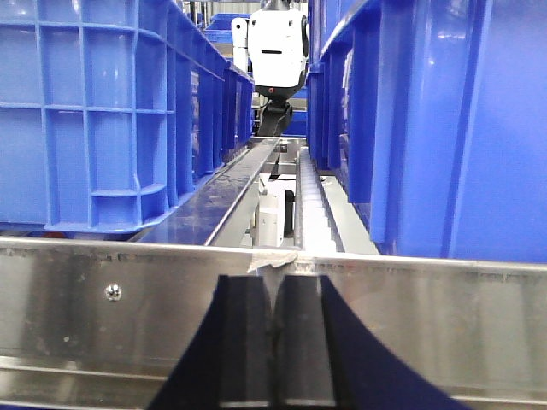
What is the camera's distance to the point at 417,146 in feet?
0.701

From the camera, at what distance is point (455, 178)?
215mm

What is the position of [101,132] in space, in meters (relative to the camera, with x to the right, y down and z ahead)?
(-0.109, -0.037, 0.266)

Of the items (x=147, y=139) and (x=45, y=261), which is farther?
(x=147, y=139)

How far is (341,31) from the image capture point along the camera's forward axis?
355 mm

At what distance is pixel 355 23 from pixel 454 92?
0.463 ft

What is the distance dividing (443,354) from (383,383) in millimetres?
172

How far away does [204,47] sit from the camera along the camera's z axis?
1.486 feet

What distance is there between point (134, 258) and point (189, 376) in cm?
15.2

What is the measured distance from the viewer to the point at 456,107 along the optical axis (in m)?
0.209

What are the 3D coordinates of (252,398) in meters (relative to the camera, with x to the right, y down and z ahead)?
(-0.003, 0.034, 0.069)

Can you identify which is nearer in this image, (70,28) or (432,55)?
(432,55)

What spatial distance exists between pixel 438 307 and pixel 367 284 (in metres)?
0.038

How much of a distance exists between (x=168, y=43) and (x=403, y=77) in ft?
0.585

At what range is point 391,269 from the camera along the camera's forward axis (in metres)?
0.220

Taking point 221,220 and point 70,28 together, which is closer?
point 70,28

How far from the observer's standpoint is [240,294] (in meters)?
0.099

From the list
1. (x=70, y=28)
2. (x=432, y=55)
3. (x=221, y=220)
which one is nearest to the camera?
(x=432, y=55)

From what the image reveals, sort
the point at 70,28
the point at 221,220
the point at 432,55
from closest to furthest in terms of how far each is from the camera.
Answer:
the point at 432,55
the point at 70,28
the point at 221,220

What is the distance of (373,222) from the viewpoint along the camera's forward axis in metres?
0.242

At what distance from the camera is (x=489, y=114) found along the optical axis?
0.685 feet

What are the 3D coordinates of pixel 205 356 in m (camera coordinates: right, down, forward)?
(-0.013, 0.032, 0.080)

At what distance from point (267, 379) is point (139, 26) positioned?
243 millimetres
